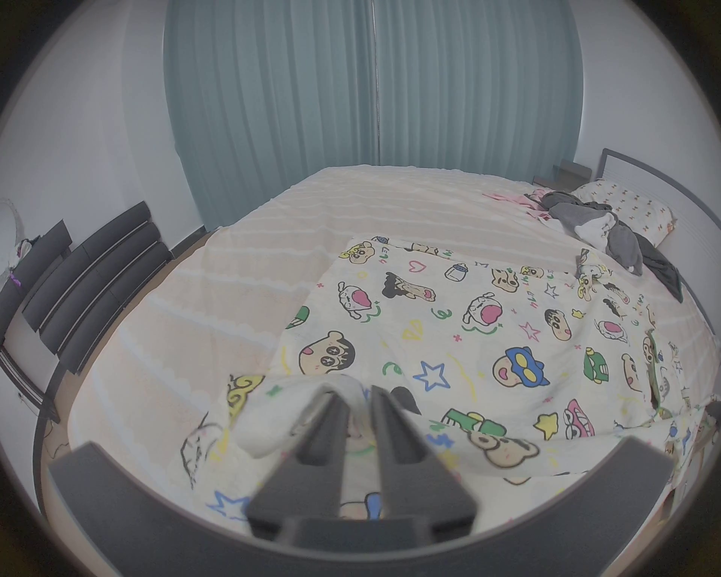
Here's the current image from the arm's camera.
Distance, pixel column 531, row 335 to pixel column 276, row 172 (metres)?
1.672 meters
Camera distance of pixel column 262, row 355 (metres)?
0.159 meters
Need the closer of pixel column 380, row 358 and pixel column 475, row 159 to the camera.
pixel column 380, row 358
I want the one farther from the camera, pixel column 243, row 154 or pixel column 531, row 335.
pixel column 243, row 154
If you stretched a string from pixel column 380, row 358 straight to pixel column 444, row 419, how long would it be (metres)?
0.066 meters
